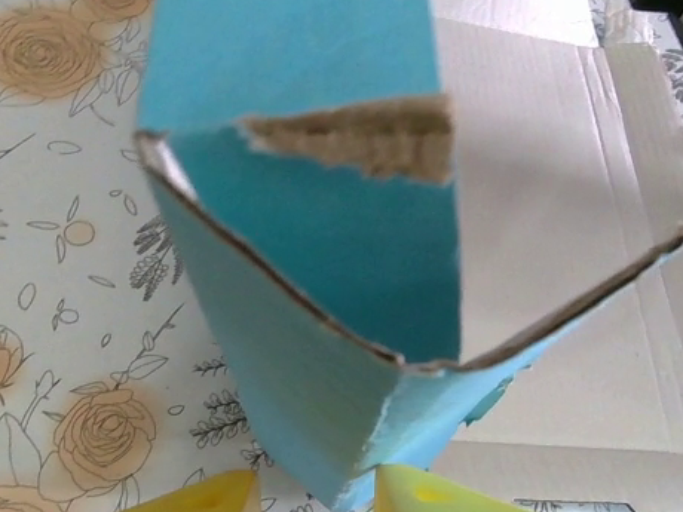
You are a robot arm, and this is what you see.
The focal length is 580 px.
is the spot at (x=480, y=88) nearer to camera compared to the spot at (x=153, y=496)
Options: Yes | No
No

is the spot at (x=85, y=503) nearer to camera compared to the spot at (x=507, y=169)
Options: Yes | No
Yes

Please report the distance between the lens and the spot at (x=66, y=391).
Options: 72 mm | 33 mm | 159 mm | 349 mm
159 mm

